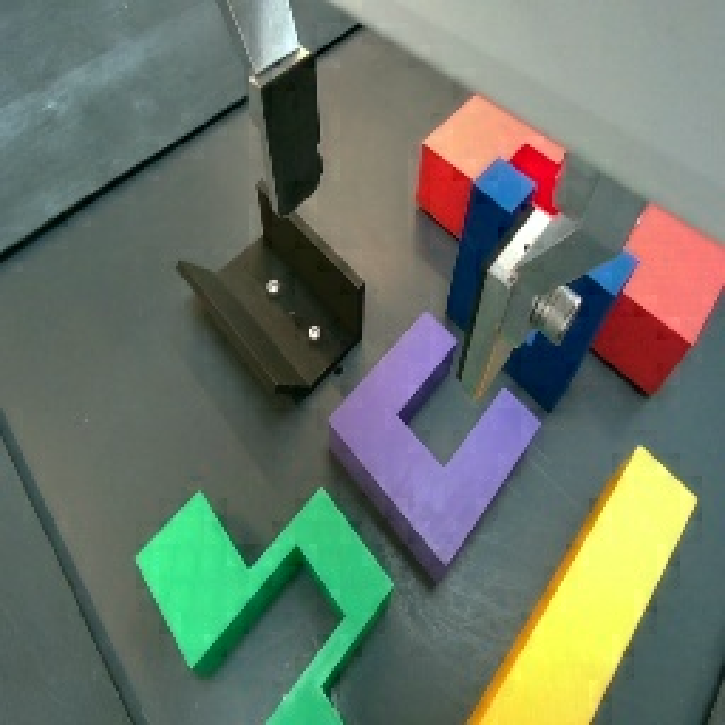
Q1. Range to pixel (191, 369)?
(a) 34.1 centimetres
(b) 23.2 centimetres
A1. a

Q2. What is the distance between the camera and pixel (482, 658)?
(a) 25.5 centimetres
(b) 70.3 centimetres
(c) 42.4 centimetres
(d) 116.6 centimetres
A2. a

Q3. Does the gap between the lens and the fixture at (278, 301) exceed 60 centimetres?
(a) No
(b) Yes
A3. a

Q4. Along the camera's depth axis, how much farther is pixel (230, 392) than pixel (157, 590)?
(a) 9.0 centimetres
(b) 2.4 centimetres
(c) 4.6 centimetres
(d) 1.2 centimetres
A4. a

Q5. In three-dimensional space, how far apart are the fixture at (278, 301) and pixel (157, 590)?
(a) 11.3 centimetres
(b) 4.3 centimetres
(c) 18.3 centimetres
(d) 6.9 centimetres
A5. c

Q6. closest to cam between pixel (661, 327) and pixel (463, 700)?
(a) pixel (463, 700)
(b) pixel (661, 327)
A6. a

